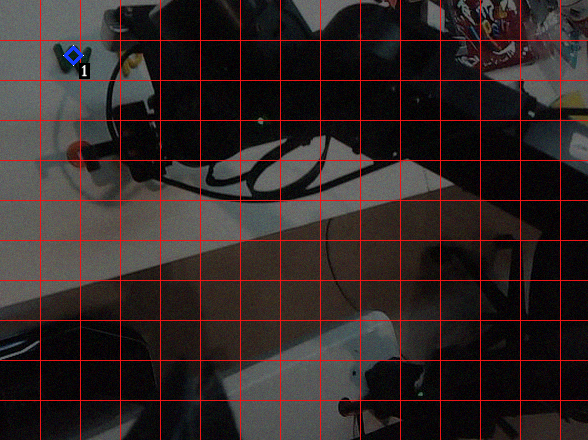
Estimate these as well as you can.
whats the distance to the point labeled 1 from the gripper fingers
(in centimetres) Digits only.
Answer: 41.2
